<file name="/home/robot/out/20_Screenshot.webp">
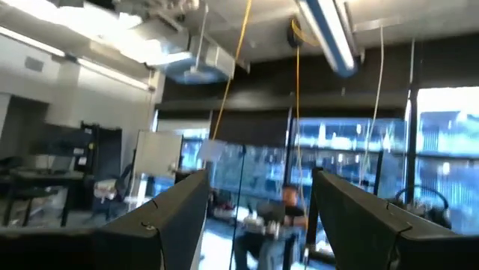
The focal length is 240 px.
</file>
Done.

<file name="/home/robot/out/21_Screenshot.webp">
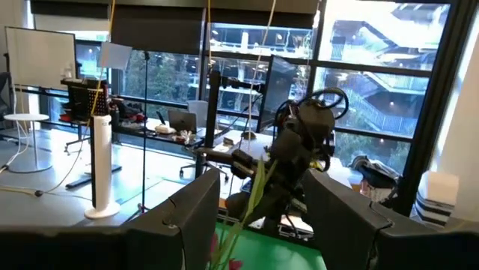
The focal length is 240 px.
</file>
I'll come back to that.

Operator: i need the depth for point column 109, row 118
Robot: 7.0 feet
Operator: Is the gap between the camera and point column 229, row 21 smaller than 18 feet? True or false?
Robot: true
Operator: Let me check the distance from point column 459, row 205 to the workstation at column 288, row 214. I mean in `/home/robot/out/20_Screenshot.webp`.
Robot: 6.5 feet
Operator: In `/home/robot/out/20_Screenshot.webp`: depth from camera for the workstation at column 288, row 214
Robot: 8.3 feet
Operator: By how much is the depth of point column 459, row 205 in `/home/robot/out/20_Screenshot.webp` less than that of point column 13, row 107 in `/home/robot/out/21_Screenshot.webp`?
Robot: 2.6 feet
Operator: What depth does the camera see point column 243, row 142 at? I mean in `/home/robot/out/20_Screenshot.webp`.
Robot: 12.8 feet
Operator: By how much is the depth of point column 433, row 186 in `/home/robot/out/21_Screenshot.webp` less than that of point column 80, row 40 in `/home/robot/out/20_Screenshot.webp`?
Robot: 2.4 feet
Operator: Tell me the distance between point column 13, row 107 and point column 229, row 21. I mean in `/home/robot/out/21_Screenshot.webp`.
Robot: 11.1 feet
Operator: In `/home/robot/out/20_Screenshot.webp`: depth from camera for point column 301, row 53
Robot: 11.5 feet
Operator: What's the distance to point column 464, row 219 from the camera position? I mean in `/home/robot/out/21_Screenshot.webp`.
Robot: 8.8 feet
